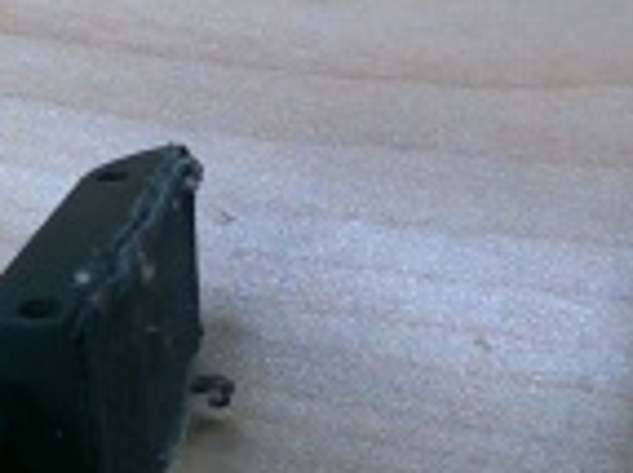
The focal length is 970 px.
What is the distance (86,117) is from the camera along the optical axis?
0.401ft

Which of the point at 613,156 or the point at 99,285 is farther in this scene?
the point at 613,156

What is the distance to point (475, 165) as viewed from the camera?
0.117 metres

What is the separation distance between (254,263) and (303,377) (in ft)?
0.049

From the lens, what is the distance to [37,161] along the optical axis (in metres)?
0.120

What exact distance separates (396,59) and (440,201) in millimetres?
22

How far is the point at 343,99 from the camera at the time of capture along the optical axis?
122 millimetres

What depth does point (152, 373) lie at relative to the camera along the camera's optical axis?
0.081 meters

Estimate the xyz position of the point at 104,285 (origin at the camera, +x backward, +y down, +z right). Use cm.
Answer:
(-7.2, 0.3, -1.5)

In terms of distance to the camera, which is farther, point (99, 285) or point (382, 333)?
point (382, 333)

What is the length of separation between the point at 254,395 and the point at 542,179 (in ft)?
0.141

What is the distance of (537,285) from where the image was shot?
0.109 meters

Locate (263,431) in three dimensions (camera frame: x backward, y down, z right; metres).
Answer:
(-0.104, 0.021, -0.005)

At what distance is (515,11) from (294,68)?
31 millimetres

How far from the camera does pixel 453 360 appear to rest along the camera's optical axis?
0.106 meters

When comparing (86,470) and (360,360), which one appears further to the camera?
(360,360)

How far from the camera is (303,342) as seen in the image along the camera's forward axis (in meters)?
0.108

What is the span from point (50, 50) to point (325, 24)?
0.118 ft

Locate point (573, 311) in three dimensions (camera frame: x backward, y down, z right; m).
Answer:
(-0.108, 0.008, 0.029)

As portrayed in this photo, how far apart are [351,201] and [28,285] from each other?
0.051 meters

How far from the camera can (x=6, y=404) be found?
6.8 centimetres
